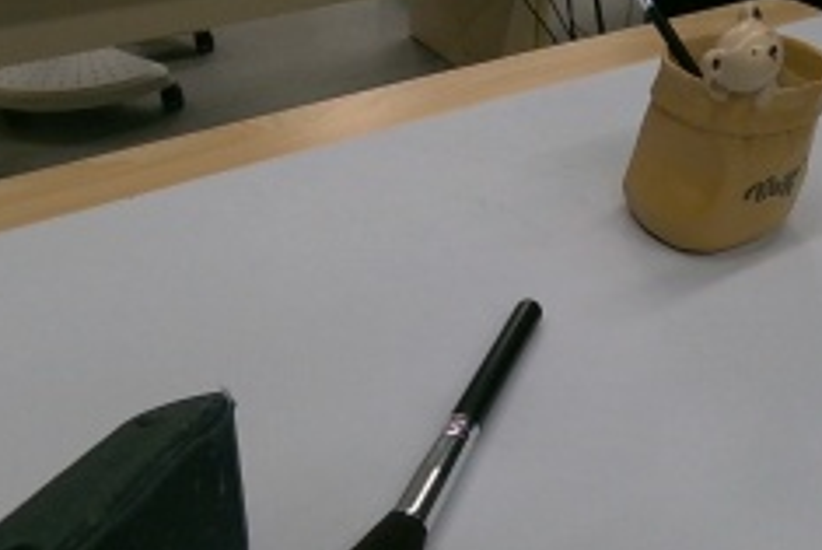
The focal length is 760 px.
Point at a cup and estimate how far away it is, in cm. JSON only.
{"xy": [718, 166], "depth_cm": 32.7}
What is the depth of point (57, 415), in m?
0.279
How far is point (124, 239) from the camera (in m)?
0.359
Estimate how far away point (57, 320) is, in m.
0.317
